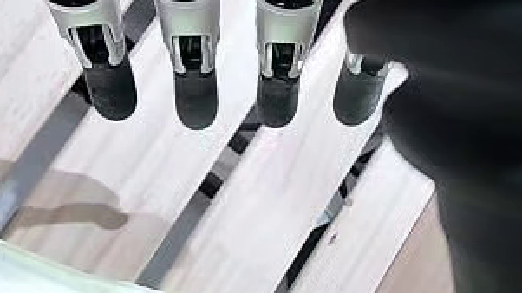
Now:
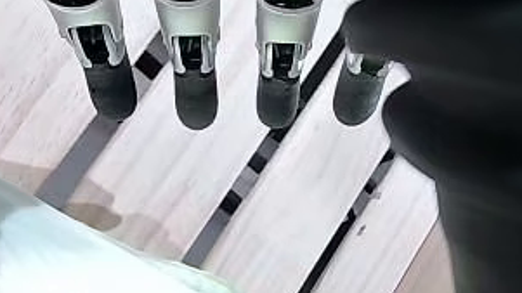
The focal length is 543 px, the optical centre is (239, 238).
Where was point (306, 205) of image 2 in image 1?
[271, 215]
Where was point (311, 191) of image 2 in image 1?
[276, 200]
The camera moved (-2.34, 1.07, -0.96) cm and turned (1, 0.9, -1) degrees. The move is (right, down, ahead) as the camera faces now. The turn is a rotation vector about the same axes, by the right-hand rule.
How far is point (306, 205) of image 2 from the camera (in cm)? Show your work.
Same point in image 1: (271, 215)
Lens distortion: small
With the camera's turn undone = (271, 215) rotated by (-1, -0.9, 1) degrees = (263, 225)
Parallax in x = 263 - 306 = -43 px
Pixels from centre = 263 - 239 = 24 px
Depth = (focal length * move right - pixels from centre * move ahead) / parallax = (543 * (-2.34) - 24 * (-0.96)) / (-43) = (-1270.62 - (-23.04)) / (-43) = -1247.58 / (-43) = 29.0 cm
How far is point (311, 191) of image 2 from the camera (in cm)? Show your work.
Same point in image 1: (276, 200)
Lens distortion: small
With the camera's turn undone = (276, 200) rotated by (-1, -0.9, 1) degrees = (268, 210)
Parallax in x = 268 - 311 = -43 px
Pixels from centre = 268 - 239 = 29 px
Depth = (focal length * move right - pixels from centre * move ahead) / parallax = (543 * (-2.34) - 29 * (-0.96)) / (-43) = (-1270.62 - (-27.84)) / (-43) = -1242.78 / (-43) = 28.9 cm
